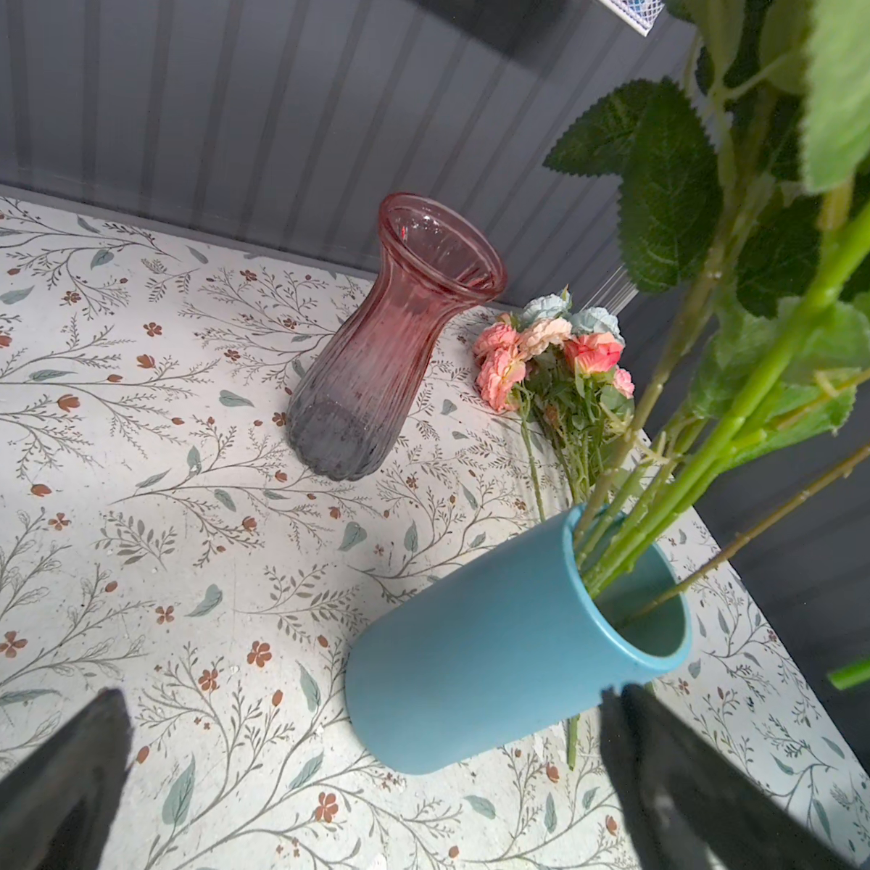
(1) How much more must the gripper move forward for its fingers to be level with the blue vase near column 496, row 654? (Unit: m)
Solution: The forward offset of the blue vase near column 496, row 654 from the gripper's fingertips along the approach axis is 0.099 meters.
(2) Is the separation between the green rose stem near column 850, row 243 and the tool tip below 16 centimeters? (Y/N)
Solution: Y
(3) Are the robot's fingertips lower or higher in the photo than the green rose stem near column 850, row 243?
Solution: In the photo, the robot's fingertips appear lower than the green rose stem near column 850, row 243.
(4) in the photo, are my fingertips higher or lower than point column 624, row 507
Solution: In the photo, the fingertips appear lower than point column 624, row 507.
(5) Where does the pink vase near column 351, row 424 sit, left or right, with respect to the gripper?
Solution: Horizontally, the pink vase near column 351, row 424 is offset from the gripper to the left.
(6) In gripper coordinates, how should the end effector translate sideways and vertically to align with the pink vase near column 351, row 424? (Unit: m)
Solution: In the gripper's own frame, pointing the fingers straight at the pink vase near column 351, row 424 calls for a shift of 0.010 meters to the left and 0.082 meters down.
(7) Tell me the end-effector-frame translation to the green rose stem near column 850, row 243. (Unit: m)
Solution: In the end effector's own frame, reaching the green rose stem near column 850, row 243 takes a move of 0.095 meters to the right, 0.077 meters up and 0.038 meters forward.
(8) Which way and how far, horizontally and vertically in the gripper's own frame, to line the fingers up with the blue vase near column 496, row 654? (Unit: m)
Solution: To center the blue vase near column 496, row 654 on the tool axis, the gripper moves 0.061 meters to the right and 0.100 meters down.
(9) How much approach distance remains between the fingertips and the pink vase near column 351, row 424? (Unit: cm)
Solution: Moving straight along its axis, the tool tip reaches the level of the pink vase near column 351, row 424 after 29.8 centimeters.
